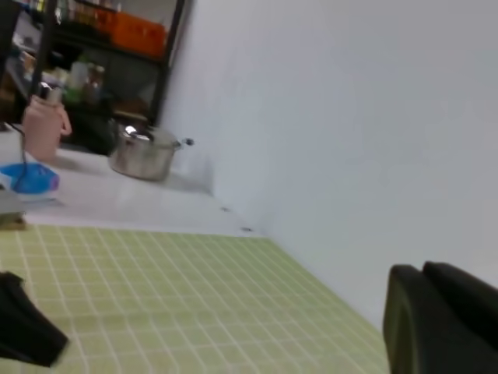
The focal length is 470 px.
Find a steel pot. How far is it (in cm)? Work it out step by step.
Location: (144, 153)
Opposite edges: (142, 179), (159, 127)
Size in the image = √((159 - 142)² + (179 - 127)²) = 55 px
Physical size ≈ 17.8 cm
Distance = focal length × physical size / size in the image = 470 × 17.8 / 55 = 152.1 cm
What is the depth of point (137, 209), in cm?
119.1
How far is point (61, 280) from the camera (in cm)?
76.6
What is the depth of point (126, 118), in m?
1.879
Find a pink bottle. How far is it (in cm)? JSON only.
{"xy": [43, 124], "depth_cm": 130.8}
